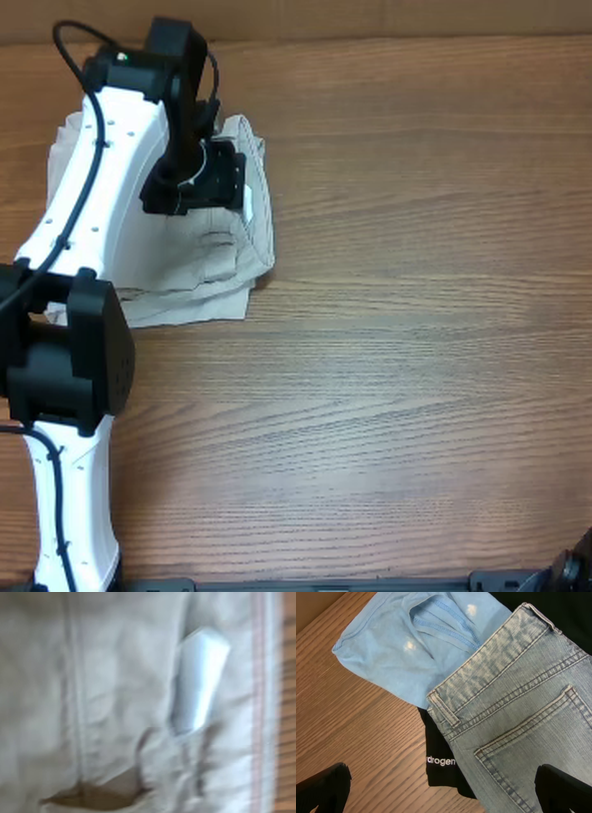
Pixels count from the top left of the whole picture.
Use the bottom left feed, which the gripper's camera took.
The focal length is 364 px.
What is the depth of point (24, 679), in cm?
16.9
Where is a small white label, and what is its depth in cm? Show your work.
Position in the image: (199, 676)
Opposite edges: (188, 734), (209, 628)
Size in the image = sqrt((209 - 188)**2 + (734 - 628)**2) = 108 px
Physical size ~ 5.4 cm
Distance from the camera = focal length * physical size / size in the image = 364 * 5.4 / 108 = 18.2 cm
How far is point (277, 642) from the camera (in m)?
0.18
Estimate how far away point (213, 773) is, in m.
0.20
